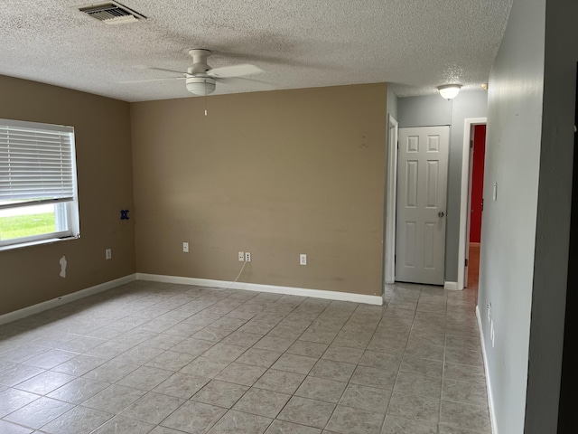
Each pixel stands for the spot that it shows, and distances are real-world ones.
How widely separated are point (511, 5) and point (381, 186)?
2.27 m

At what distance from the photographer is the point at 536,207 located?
1.32m

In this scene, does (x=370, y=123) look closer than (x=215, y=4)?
No

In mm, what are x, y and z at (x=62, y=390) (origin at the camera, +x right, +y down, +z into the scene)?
(-1507, 1152, 2707)

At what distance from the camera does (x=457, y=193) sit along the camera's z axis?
4.92 meters

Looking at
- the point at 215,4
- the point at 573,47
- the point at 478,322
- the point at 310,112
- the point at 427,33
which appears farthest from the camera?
the point at 310,112

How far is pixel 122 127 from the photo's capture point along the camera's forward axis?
527 centimetres

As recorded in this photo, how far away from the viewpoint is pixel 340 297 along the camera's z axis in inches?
181

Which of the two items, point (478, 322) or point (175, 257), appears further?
point (175, 257)

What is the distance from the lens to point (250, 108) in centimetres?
481

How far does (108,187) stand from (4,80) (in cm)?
161

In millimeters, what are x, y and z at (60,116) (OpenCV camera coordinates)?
(-2466, -1089, 4395)

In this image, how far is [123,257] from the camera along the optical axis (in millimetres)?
5371

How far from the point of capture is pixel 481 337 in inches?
133

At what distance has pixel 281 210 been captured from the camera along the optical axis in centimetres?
480

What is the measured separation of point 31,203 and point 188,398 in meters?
2.80

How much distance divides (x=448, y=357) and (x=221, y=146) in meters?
3.39

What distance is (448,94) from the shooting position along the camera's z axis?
443 centimetres

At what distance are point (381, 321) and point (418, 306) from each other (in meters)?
0.69

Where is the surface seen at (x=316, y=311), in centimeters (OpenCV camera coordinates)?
(29, 98, 423)

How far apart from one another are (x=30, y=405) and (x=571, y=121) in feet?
10.3

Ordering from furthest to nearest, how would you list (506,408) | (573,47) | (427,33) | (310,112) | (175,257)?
(175,257) > (310,112) > (427,33) > (506,408) > (573,47)

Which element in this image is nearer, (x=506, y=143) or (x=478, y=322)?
(x=506, y=143)
